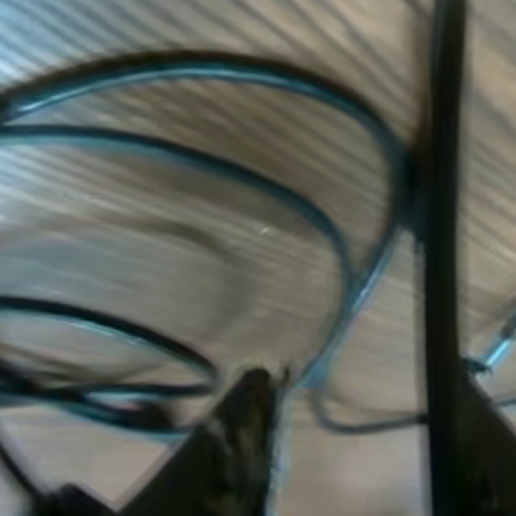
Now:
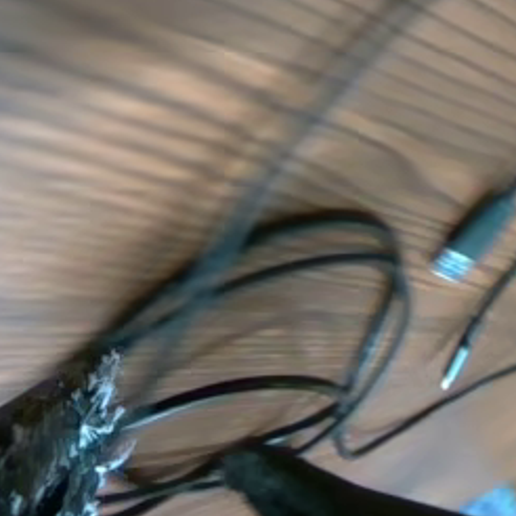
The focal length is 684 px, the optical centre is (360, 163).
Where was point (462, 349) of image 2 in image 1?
[504, 342]
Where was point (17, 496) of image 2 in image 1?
on the gripper
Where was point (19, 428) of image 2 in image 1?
on the gripper
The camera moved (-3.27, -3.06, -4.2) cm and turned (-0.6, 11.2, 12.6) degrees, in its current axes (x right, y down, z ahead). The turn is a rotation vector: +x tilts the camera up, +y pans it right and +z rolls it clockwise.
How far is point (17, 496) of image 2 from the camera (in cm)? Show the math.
Same point in image 1: it moves with the camera, so can't triangulate
Depth ≈ 7.3 cm
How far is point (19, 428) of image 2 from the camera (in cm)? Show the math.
Same point in image 1: it moves with the camera, so can't triangulate
Depth ≈ 7.3 cm
